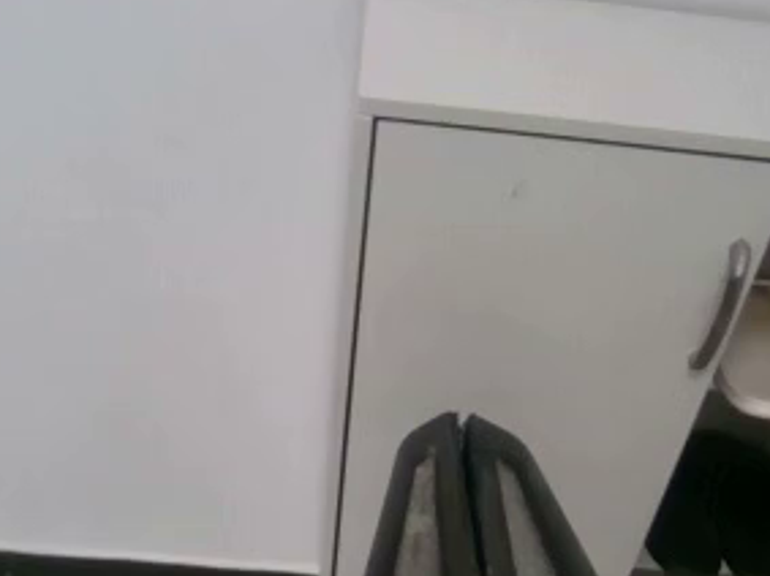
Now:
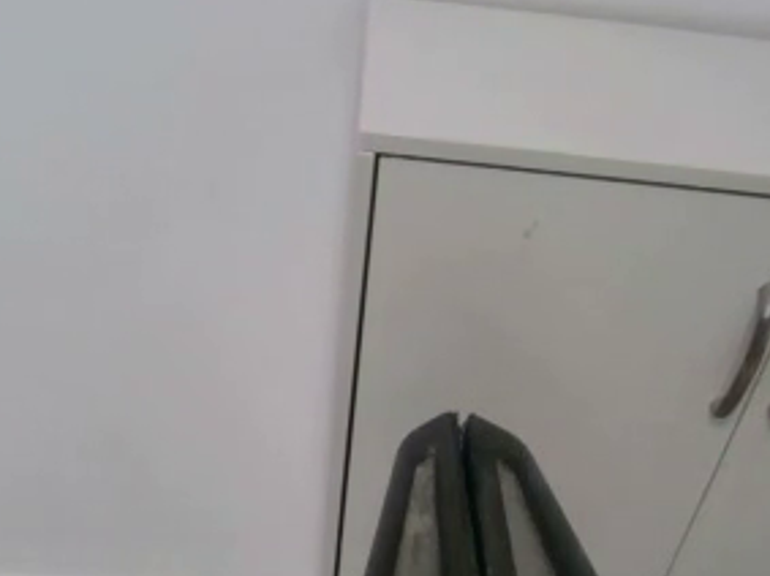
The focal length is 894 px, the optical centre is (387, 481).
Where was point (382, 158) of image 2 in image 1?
[379, 122]
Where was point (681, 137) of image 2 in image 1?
[657, 105]
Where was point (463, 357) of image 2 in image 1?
[456, 311]
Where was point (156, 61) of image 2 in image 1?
[167, 43]
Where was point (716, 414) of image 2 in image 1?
[694, 366]
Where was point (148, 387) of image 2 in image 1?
[157, 359]
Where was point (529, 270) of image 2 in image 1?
[516, 228]
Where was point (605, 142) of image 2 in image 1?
[585, 109]
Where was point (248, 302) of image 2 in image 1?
[254, 276]
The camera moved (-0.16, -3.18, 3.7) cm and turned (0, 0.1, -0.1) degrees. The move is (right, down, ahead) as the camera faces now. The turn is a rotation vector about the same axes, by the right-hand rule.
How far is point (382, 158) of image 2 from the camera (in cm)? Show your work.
In image 1: (379, 122)
Lens distortion: small
Corrected for the turn = (379, 122) rotated by (0, -0.1, 0.1) degrees = (378, 122)
Shift in y = 122 - 158 = -36 px
Pixels from centre = 122 - 481 = -359 px
Depth = (focal length * move down - pixels from centre * move ahead) / shift = (894 * (-3.18) - (-359) * 3.7) / (-36) = (-2842.92 - (-1328.3)) / (-36) = -1514.62 / (-36) = 42.1 cm
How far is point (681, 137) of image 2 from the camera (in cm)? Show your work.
In image 1: (657, 105)
Lens distortion: small
Corrected for the turn = (657, 105) rotated by (0, -0.1, 0.1) degrees = (656, 106)
Shift in y = 106 - 137 = -31 px
Pixels from centre = 106 - 481 = -375 px
Depth = (focal length * move down - pixels from centre * move ahead) / shift = (894 * (-3.18) - (-375) * 3.7) / (-31) = (-2842.92 - (-1387.5)) / (-31) = -1455.42 / (-31) = 46.9 cm
